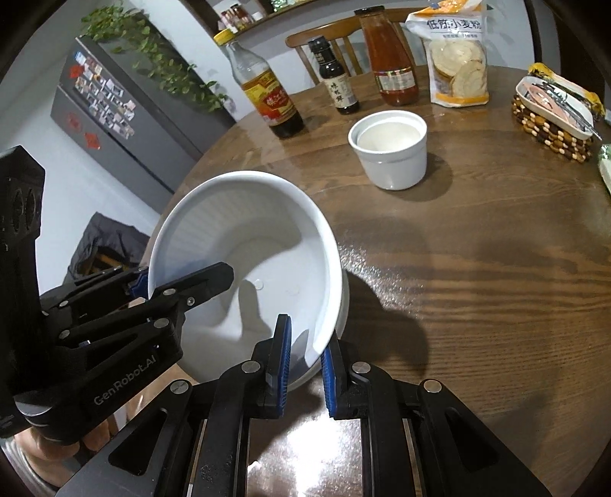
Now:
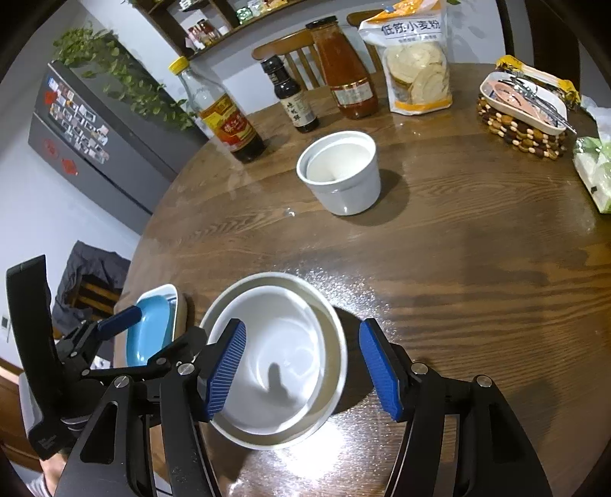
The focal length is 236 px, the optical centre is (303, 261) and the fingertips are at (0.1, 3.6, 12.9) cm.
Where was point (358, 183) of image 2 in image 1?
[408, 157]
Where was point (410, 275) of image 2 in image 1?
[455, 251]
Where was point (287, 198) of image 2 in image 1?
[329, 171]
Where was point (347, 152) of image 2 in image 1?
[396, 130]
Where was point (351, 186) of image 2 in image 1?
[401, 159]
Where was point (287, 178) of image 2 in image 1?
[329, 154]
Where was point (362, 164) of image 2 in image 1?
[412, 141]
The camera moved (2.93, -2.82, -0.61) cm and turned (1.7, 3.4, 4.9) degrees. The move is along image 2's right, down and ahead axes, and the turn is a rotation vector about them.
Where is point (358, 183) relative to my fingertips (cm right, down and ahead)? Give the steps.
Match in image 1: (408, 157)
Lens distortion: too large to triangulate
Depth ≈ 20.6 cm
Right of the camera ≈ 5.1 cm
Down from the camera ≈ -7.3 cm
Offset = (right, down, depth) - fingertips = (5.1, -7.3, 20.6) - (0.1, 3.6, 12.9) = (5.0, -10.9, 7.7) cm
Would the fingertips close on that exact spot? no
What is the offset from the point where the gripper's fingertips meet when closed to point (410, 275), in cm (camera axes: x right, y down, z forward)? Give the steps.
Match in image 1: (455, 251)
Lens distortion: too large to triangulate
Depth ≈ 19.9 cm
Right of the camera ≈ 9.7 cm
Down from the camera ≈ 1.3 cm
Offset = (right, down, depth) - fingertips = (9.7, 1.3, 19.9) - (0.1, 3.6, 12.9) = (9.6, -2.3, 7.0) cm
Would the fingertips close on that exact spot? no
